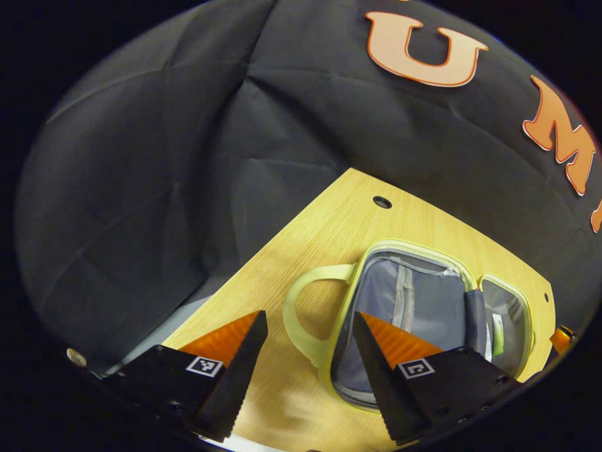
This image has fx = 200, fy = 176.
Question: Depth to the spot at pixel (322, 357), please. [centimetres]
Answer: 18.1

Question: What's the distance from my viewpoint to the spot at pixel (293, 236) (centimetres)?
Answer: 38.7

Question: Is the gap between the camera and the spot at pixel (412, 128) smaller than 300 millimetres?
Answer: No

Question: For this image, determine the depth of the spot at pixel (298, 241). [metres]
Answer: 0.378

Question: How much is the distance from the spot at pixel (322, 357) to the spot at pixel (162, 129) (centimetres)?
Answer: 61.4

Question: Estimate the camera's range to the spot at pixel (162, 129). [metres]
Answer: 0.364

